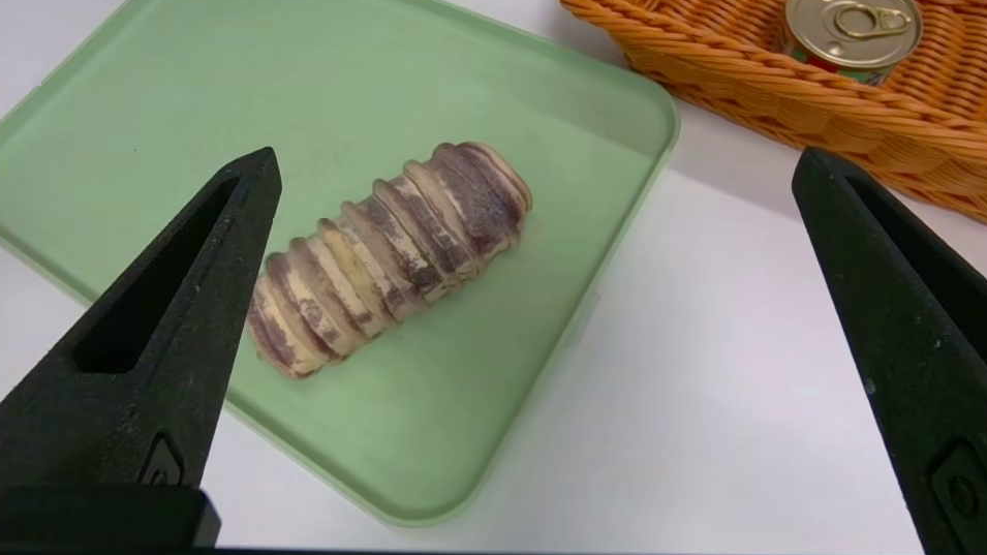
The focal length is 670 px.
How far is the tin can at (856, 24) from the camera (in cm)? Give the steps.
True size ≈ 6.6 cm
Opposite edges: (786, 0), (916, 45)
Size in pixels = sqrt((916 - 786)^2 + (45 - 0)^2) = 138 px
Depth = focal length * true size / size in pixels = 670 * 6.6 / 138 = 32.0 cm
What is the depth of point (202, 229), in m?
0.094
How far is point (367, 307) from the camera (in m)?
0.313
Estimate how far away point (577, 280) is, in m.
0.343
